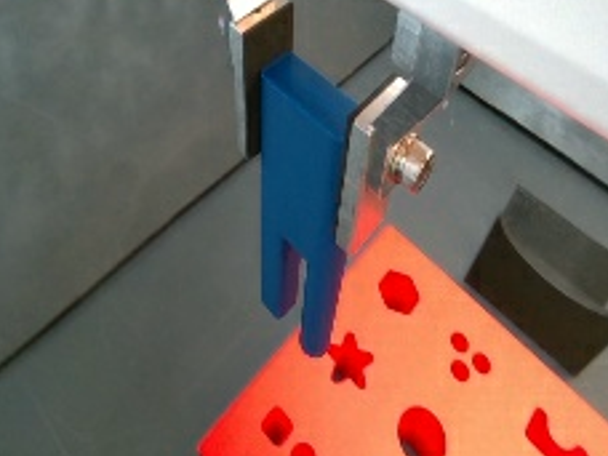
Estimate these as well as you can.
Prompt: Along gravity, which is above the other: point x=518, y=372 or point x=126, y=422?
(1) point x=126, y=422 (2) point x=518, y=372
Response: (2)

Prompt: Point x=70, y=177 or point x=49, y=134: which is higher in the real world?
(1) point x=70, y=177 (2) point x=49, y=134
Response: (2)

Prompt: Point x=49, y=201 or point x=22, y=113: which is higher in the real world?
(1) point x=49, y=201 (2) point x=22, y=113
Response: (2)

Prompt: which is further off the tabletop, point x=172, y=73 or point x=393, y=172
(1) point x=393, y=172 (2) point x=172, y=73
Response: (1)

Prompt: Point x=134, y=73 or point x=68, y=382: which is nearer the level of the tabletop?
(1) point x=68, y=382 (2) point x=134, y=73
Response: (1)

